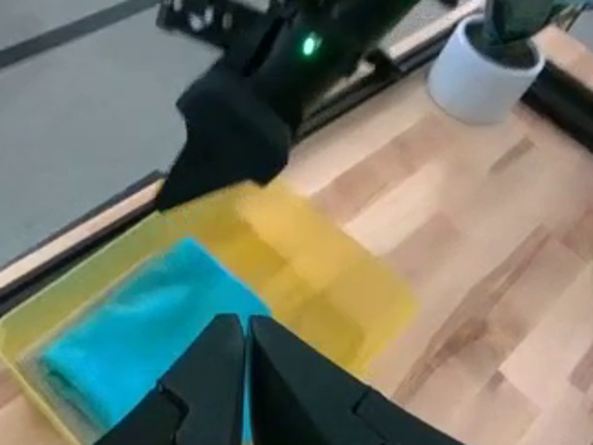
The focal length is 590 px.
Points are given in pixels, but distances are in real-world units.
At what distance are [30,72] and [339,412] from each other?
6.116ft

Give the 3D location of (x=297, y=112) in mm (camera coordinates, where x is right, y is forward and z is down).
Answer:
(-1, 356, -65)

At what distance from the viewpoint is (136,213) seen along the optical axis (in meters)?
0.492

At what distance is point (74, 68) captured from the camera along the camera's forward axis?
5.699 ft

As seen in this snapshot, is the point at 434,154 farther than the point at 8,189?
No

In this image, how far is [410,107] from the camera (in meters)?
0.694

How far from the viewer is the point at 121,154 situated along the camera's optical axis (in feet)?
5.228

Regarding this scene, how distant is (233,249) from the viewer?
20.20 inches

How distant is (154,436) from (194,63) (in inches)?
76.29

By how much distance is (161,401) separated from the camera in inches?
2.72

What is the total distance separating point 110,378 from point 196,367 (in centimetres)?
33.1

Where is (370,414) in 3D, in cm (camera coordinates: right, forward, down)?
(0.8, 6.9, 2.2)

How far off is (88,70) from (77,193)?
0.479 meters

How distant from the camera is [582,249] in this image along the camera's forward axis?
638 millimetres

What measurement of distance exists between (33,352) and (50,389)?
0.034m

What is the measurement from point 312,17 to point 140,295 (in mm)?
227

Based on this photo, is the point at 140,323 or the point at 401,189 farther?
the point at 401,189

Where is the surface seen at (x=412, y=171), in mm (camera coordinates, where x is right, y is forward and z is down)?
(114, 635, -52)

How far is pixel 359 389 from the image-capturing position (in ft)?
0.254

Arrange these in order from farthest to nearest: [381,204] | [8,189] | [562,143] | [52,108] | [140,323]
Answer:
[52,108] → [8,189] → [562,143] → [381,204] → [140,323]

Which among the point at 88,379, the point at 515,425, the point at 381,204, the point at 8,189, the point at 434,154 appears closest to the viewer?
the point at 88,379

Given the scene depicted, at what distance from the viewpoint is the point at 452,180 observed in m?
0.645

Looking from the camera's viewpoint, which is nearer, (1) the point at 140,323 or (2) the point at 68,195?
(1) the point at 140,323
